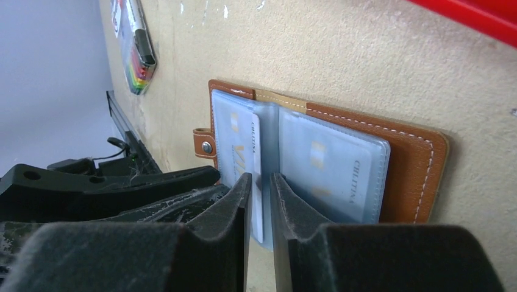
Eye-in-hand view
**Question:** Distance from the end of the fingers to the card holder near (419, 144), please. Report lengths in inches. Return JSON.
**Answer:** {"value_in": 3.3}

